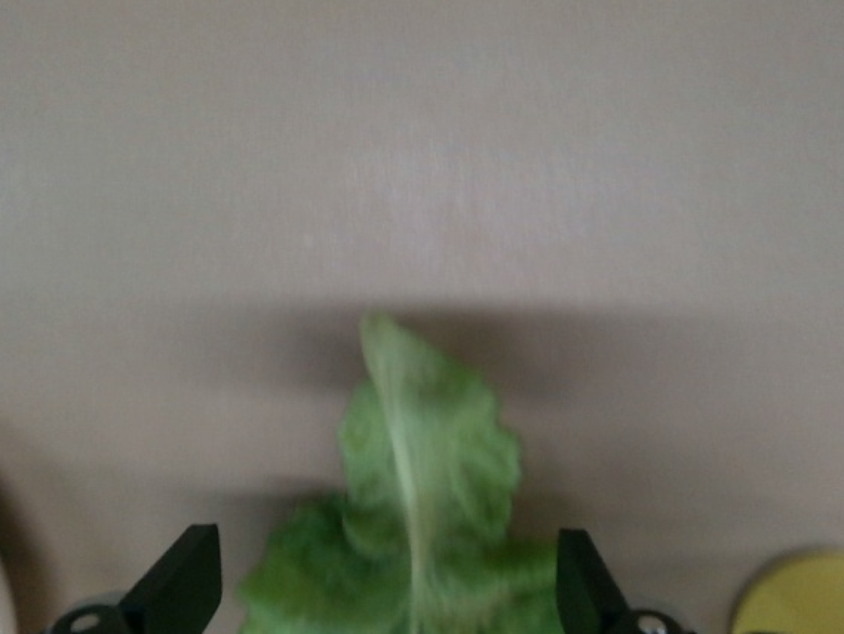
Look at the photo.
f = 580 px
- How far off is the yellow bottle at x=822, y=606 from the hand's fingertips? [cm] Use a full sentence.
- The separation between the fingertips and the yellow bottle at x=822, y=606 measures 14.3cm.
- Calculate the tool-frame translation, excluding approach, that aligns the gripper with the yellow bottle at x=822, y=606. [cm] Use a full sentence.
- The alignment correction needed for the yellow bottle at x=822, y=606 in the end effector's frame is 13.9cm right and 3.2cm down.
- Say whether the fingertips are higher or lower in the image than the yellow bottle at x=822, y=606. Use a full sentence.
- In the image, the fingertips appear higher than the yellow bottle at x=822, y=606.
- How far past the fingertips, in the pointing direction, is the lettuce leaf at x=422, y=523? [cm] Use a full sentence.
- Ignoring sideways offset, the lettuce leaf at x=422, y=523 is ahead of the fingertips along the gripper's pointing direction by 2.1cm.
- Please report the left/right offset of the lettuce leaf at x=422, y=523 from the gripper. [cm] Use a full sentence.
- The lateral offset of the lettuce leaf at x=422, y=523 from the gripper fingertips is 0.8cm right.
